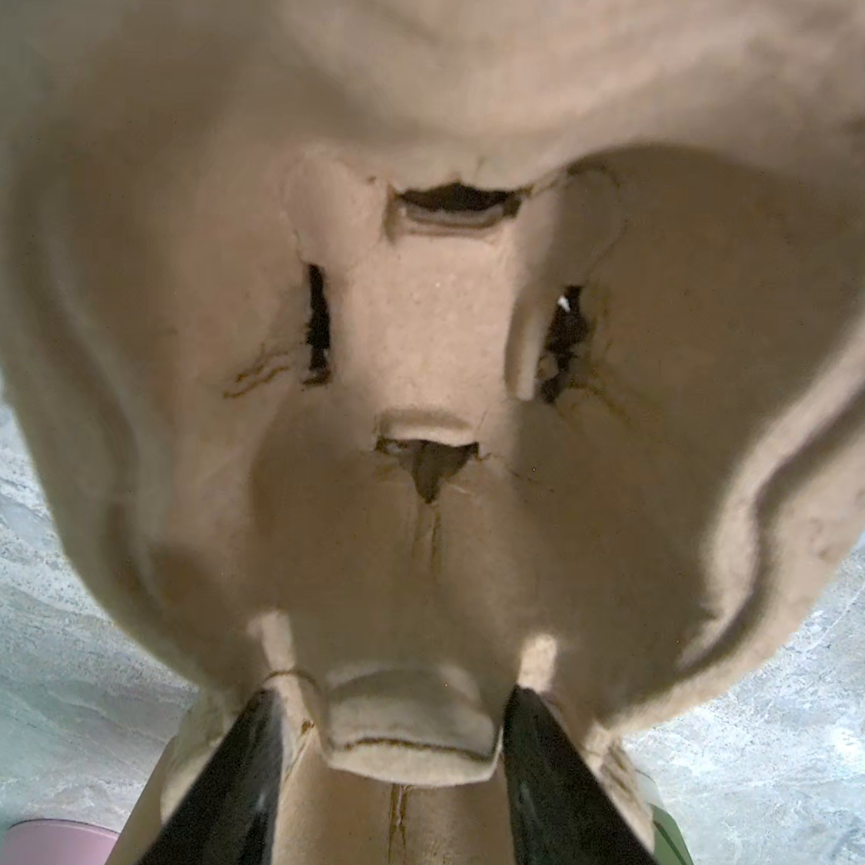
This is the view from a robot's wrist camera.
Along the gripper's pointing direction, how far is the fingertip plane from the tan pulp cup carrier? Use a full sentence.
Answer:
The axial distance from the jaws to the tan pulp cup carrier is 32 mm.
what sideways move puts the gripper in line with the tan pulp cup carrier? Use a full sentence.
Answer:
Seen from the wrist camera, the tan pulp cup carrier is offset from the fingertips by 18 mm right.
camera image wise should i go up or down to be aiming at the tan pulp cup carrier
Use a full sentence.
Answer:
The gripper, to aim squarely at the tan pulp cup carrier, must move in the image up.
